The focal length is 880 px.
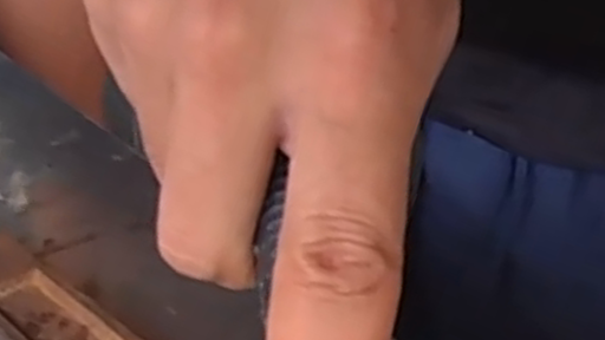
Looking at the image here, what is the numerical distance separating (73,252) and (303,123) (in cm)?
15.5

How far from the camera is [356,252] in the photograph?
15.3 cm

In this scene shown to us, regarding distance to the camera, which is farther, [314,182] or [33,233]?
[33,233]

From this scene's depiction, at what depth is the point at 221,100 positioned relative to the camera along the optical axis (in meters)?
0.16

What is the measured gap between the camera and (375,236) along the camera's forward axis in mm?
154

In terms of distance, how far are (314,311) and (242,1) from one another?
0.06 meters

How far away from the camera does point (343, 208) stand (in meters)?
0.15

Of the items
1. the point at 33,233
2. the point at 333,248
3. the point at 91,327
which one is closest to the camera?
the point at 333,248

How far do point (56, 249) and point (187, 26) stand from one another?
151 millimetres

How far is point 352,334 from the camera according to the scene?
14.9 centimetres

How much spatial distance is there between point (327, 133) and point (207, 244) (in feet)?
0.12

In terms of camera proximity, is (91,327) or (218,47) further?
(91,327)

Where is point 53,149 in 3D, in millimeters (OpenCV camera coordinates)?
(-107, -9, 371)

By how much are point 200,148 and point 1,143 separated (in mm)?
229

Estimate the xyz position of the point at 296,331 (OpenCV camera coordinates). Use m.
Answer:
(-0.001, 0.028, 0.151)

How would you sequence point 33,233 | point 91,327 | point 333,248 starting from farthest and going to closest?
1. point 33,233
2. point 91,327
3. point 333,248

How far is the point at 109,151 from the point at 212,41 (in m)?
0.22

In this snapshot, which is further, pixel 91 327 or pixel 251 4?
pixel 91 327

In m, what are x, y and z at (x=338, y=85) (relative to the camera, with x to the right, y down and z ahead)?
(0.006, -0.015, 0.157)

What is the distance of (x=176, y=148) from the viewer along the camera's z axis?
0.569 feet

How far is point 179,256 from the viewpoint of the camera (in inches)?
7.08

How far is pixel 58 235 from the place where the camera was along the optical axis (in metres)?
0.30

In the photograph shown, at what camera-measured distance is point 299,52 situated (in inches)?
6.25
